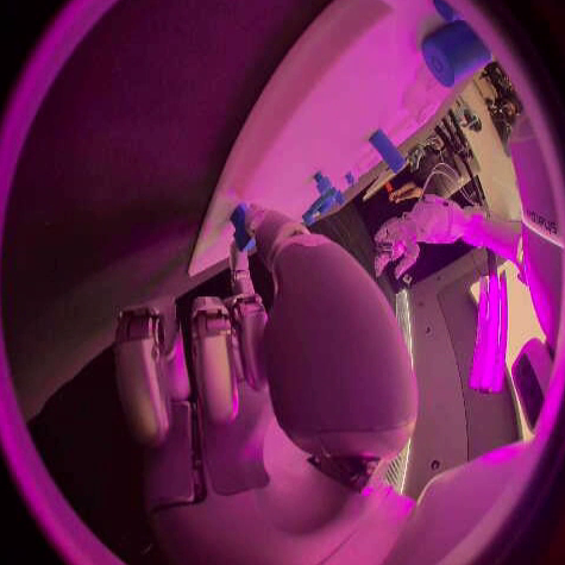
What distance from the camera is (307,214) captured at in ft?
0.953

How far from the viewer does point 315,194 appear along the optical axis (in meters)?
0.226

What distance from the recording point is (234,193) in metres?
0.097

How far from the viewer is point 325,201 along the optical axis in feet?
0.857

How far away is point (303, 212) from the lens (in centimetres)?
28.0

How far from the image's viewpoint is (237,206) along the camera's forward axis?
11.2 centimetres

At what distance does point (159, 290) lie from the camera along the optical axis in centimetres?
13.9
